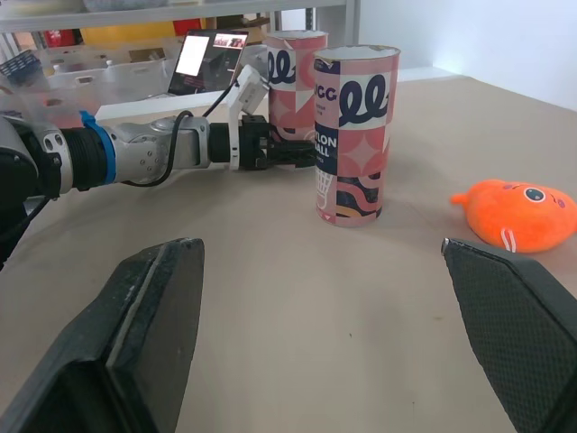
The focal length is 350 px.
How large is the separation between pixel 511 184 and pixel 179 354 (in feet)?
1.024

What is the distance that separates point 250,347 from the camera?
0.759 feet

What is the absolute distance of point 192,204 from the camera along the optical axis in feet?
1.283

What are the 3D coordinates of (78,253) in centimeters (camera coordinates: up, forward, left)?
(-3.5, 33.3, 20.0)

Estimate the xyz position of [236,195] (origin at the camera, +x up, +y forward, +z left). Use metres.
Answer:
(0.024, 0.402, 0.060)

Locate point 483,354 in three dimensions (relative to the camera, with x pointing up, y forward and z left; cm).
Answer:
(-3.2, 8.2, -4.5)

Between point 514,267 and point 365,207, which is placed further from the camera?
point 365,207

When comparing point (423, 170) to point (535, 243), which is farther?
point (423, 170)

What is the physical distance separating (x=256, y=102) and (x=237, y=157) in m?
0.068

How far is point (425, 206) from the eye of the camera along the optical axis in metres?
0.353

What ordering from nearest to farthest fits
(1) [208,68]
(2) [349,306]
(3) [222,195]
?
1. (2) [349,306]
2. (3) [222,195]
3. (1) [208,68]

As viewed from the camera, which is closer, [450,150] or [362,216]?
[362,216]

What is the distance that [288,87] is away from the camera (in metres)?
0.383

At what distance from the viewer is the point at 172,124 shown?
1.297ft

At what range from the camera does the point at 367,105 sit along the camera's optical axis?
0.900 ft

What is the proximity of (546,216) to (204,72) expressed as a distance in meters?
1.003

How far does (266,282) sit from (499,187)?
215mm

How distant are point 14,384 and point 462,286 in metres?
0.271

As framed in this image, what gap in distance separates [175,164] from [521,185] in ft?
1.130

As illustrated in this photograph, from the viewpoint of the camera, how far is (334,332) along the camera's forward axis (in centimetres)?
23.7

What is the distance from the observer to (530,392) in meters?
0.066

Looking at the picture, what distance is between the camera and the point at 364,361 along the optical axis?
21.7 centimetres

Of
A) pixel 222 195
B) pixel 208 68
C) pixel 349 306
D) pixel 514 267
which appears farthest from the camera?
pixel 208 68
